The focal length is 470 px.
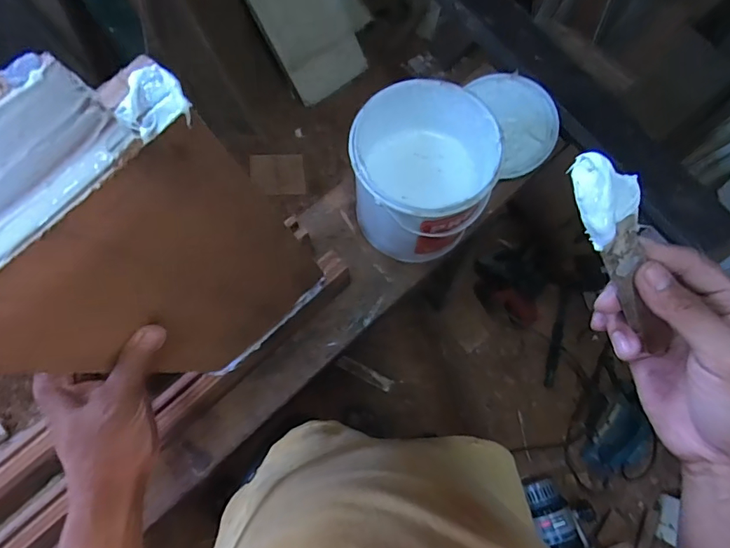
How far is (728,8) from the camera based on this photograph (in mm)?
1172

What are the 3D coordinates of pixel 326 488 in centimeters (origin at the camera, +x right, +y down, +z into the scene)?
(-2.7, 15.0, 32.6)

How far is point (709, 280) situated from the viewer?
0.926 ft

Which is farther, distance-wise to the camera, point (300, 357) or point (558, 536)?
point (558, 536)

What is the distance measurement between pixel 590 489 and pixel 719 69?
116.5 cm

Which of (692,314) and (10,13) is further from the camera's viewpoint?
(10,13)

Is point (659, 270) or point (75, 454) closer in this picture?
point (659, 270)

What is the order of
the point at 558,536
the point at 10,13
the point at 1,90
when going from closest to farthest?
the point at 1,90
the point at 10,13
the point at 558,536

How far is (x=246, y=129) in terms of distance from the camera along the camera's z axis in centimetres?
138.9

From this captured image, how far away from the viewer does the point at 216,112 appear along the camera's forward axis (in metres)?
1.356

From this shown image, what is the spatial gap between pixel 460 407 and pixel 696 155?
93.8 centimetres

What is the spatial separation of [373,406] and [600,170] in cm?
121.8

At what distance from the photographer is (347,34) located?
4.473 feet

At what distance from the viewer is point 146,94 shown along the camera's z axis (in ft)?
0.668

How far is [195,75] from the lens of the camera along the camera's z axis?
127.0 cm

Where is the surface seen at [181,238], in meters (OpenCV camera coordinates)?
(-0.110, -0.021, 0.278)

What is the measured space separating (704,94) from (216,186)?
144.9 cm

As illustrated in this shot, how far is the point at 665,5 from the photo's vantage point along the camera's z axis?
1.290m

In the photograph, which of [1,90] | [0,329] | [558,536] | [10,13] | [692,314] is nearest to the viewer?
[1,90]

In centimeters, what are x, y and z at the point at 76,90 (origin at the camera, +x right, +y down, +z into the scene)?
(-10.7, -6.8, 17.3)

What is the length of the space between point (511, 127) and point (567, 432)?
3.068ft

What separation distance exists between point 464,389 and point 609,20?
3.429 feet

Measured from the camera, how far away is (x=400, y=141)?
0.659 metres
